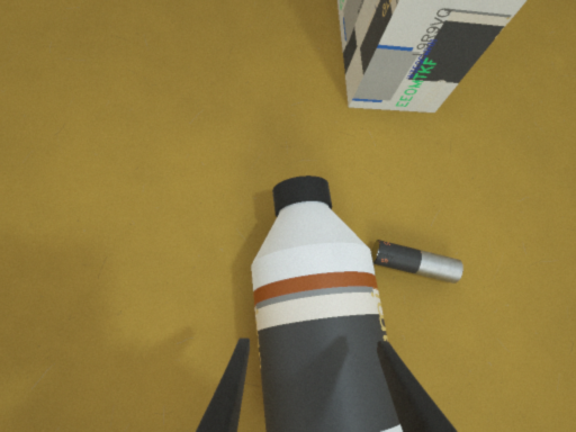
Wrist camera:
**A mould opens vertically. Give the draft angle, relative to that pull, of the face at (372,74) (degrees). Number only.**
0

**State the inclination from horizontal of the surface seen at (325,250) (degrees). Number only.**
0

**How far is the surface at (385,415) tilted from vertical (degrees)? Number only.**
60

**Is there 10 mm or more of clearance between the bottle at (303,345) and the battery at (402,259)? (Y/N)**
Y.

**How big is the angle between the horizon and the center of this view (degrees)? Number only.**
68

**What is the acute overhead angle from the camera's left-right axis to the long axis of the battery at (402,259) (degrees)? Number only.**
12

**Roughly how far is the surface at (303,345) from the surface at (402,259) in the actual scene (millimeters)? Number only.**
91

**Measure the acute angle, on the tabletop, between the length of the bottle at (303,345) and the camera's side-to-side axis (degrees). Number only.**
83

